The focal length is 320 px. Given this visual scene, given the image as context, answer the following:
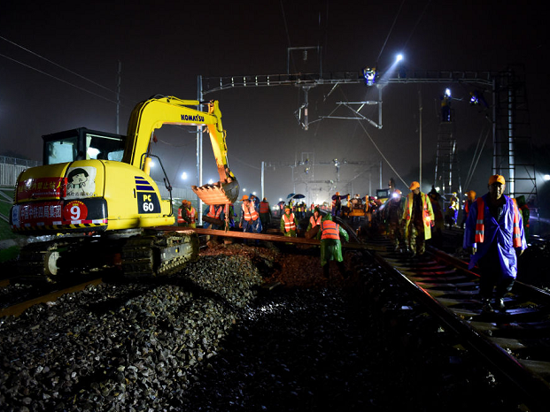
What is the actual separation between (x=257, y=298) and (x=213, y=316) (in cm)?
190

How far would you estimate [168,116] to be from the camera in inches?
300

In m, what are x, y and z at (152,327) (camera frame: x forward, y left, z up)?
(4.31, 1.62, -1.61)

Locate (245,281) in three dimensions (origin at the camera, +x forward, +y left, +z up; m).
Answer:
(7.48, 0.67, -1.76)

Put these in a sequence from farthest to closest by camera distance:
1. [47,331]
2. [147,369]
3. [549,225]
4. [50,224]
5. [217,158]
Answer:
1. [549,225]
2. [217,158]
3. [50,224]
4. [47,331]
5. [147,369]

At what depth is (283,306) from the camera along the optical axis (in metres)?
6.00

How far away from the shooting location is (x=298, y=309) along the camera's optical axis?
579 cm

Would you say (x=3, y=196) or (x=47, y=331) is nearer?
(x=47, y=331)

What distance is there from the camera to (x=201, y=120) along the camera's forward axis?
857cm

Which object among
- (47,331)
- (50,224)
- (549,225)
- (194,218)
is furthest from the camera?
(549,225)

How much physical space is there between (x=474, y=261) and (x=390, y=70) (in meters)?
15.8

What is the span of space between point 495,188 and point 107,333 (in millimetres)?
5737

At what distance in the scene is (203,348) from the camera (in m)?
4.32

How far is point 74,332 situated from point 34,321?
3.40 feet

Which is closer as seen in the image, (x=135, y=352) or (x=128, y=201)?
(x=135, y=352)

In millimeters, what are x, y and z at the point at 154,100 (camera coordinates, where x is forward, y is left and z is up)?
(7251, 2676, 2355)

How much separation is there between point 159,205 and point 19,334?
3272mm

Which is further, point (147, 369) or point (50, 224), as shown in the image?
point (50, 224)

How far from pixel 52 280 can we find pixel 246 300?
384 cm

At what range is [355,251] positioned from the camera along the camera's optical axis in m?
10.6

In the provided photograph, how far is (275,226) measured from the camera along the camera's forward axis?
2392 centimetres

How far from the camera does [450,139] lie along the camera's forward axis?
24.1 m

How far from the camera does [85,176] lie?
5.52 meters
